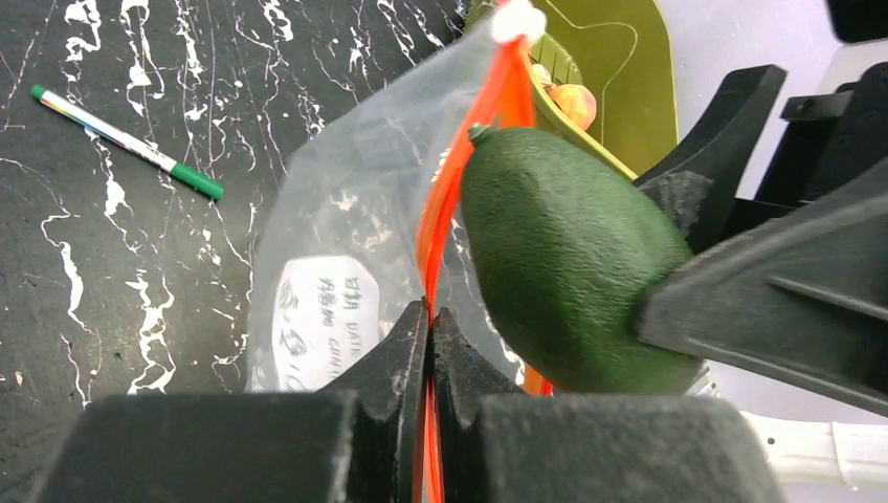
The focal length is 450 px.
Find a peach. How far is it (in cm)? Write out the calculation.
Position in the image: (572, 96)
Endpoints: (559, 85), (593, 118)
Apparent size = sqrt((593 - 559)^2 + (118 - 85)^2) = 47 px
Real size: about 6.4 cm
Distance = focal length * real size / apparent size = 450 * 6.4 / 47 = 61.3 cm
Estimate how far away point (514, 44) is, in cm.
15.2
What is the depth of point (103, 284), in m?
0.310
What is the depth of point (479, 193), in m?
0.125
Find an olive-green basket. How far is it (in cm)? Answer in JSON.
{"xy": [602, 49], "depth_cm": 70.8}
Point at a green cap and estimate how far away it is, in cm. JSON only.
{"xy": [186, 173], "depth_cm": 35.5}
